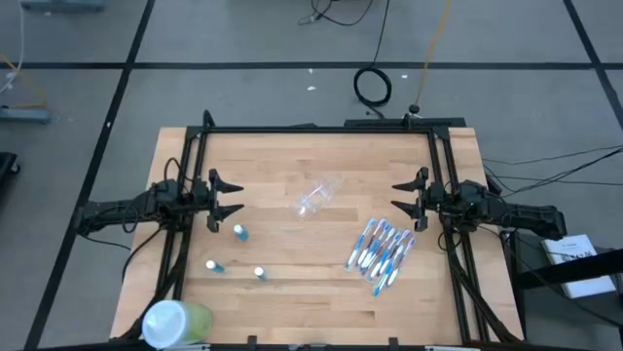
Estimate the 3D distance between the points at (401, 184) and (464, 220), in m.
0.217
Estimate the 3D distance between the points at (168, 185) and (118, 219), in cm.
25.7
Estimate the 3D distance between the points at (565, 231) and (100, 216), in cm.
131.0
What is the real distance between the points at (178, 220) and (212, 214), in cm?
15.9
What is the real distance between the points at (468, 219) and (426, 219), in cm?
16.7
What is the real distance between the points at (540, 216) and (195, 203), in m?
0.945
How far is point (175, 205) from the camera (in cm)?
82.3
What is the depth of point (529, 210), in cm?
85.6
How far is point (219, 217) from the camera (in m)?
0.846
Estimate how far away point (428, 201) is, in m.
0.850
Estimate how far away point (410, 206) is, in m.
0.855
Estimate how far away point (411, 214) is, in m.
0.875
